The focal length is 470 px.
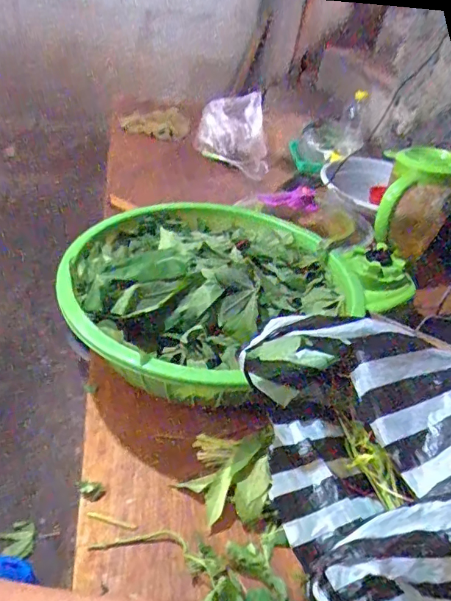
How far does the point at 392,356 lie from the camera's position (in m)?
0.500

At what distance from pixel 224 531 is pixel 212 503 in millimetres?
33

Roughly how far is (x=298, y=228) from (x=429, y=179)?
267 mm

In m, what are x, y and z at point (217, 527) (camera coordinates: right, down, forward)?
(-0.009, 0.261, 0.538)

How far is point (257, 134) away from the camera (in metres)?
1.368

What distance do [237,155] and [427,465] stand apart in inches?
44.43

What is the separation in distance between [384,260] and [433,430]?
398 millimetres

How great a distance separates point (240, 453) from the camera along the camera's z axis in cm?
56.1

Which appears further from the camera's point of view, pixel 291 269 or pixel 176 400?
pixel 291 269

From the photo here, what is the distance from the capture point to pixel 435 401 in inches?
19.12

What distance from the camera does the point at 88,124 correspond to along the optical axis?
0.647 m

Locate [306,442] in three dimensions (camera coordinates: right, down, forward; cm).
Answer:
(9.3, 16.2, 53.6)

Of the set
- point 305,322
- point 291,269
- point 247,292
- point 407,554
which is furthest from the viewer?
point 291,269

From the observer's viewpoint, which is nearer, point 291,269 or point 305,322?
point 305,322

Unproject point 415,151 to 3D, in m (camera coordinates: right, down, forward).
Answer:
(0.368, -0.288, 0.906)

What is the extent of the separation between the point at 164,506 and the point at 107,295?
263 mm

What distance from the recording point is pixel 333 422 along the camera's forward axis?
57.0cm

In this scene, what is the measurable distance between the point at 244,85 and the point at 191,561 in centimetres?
240.4

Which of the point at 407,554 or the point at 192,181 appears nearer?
the point at 407,554

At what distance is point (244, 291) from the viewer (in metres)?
0.619

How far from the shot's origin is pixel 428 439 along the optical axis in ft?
1.539

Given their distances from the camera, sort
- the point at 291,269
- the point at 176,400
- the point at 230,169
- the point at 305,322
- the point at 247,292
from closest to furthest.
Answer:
the point at 305,322
the point at 176,400
the point at 247,292
the point at 291,269
the point at 230,169

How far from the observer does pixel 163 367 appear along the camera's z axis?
0.523 metres
